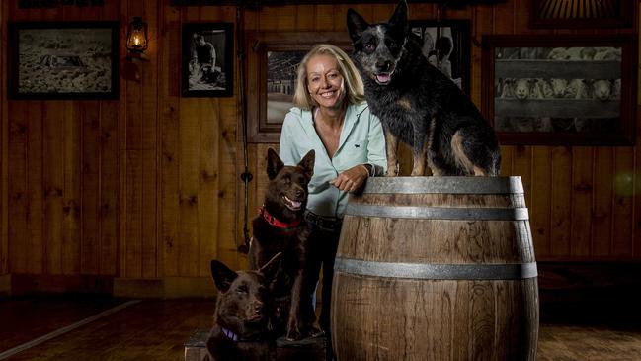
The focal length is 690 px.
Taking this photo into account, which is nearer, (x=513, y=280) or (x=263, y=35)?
(x=513, y=280)

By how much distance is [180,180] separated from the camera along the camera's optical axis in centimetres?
575

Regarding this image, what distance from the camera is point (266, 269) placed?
225 cm

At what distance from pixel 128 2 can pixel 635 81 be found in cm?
419

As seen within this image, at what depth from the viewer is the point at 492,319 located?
6.47ft

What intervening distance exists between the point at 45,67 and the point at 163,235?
177 cm

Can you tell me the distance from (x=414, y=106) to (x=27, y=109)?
4733 mm

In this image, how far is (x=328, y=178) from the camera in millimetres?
2766

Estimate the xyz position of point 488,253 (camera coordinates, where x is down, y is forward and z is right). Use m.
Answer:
(0.21, 1.99, 0.49)

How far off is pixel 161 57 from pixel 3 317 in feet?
7.76

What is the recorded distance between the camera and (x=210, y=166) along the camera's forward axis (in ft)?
18.8

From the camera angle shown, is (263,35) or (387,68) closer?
(387,68)

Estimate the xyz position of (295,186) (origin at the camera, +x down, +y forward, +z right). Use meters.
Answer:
(0.02, 2.38, -0.09)

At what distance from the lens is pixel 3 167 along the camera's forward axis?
5895 millimetres

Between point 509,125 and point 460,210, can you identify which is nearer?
point 460,210

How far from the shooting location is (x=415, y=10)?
5.61 m

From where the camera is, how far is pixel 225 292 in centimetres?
225

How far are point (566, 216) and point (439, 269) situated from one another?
3.99 m

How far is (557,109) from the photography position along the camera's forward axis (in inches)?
219

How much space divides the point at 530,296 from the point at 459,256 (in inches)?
11.2

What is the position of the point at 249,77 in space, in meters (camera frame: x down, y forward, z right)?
(-0.85, 5.69, -0.59)
